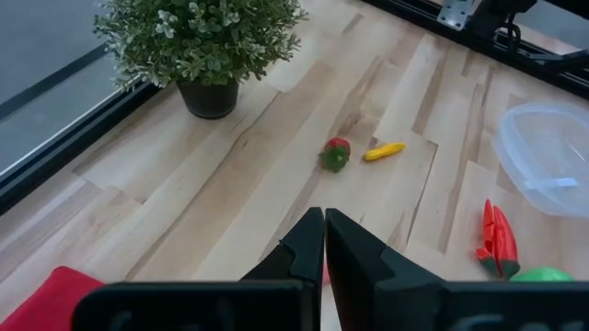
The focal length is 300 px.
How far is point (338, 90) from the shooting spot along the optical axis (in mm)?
449

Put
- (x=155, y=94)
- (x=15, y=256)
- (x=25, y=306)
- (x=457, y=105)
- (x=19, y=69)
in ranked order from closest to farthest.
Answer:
(x=25, y=306) → (x=15, y=256) → (x=155, y=94) → (x=457, y=105) → (x=19, y=69)

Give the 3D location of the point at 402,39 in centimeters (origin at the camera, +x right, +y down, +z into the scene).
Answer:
(19.7, -24.2, 55.4)

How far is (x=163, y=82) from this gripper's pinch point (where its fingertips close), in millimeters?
212

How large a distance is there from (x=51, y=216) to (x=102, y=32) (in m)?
0.182

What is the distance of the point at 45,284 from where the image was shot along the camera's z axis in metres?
0.243

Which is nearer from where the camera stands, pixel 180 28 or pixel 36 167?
pixel 180 28

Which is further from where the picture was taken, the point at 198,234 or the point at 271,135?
the point at 271,135

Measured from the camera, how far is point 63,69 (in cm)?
159.2

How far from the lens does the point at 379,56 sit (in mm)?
514

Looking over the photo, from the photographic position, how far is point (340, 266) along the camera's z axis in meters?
0.079

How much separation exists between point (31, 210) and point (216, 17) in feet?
0.849

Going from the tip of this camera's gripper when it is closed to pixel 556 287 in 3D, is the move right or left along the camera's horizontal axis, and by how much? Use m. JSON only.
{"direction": "right", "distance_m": 0.021}

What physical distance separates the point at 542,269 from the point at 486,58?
0.421 m

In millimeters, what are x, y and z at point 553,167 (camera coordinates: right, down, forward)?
(371, -1, 426)

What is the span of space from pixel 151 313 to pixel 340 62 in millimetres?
497

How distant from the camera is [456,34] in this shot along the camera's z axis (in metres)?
0.569

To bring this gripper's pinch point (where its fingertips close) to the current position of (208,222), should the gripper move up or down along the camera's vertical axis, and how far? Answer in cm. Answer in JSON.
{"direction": "down", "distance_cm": 3.8}

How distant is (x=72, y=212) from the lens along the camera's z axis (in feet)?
0.959

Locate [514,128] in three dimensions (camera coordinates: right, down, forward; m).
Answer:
(0.294, -0.054, 0.398)

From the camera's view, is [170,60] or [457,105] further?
[457,105]

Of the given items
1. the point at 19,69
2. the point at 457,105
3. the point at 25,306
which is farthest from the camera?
the point at 19,69

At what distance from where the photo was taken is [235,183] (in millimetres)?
339

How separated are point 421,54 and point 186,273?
519 mm

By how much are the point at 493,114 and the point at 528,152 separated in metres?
0.120

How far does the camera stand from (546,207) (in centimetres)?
38.2

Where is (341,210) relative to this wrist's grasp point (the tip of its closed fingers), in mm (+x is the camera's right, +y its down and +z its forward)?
(42, 29, 234)
